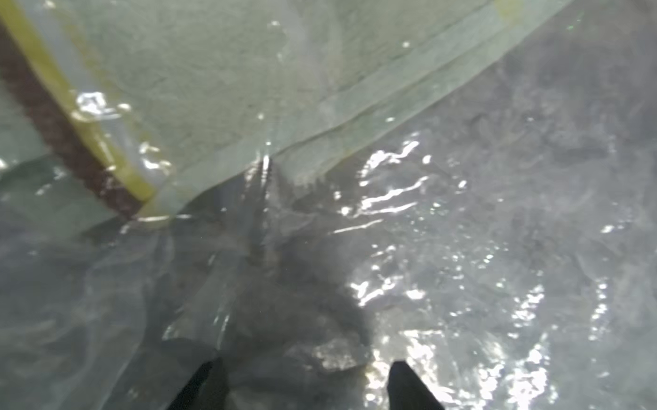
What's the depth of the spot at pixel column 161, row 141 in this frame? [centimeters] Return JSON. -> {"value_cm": 9}
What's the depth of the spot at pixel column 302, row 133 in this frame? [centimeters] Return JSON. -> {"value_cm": 10}
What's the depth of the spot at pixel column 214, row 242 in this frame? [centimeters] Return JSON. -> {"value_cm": 9}
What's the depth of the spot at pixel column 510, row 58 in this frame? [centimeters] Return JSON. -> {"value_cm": 12}
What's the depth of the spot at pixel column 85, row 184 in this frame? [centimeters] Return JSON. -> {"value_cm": 8}
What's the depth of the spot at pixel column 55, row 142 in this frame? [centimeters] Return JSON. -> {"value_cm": 8}
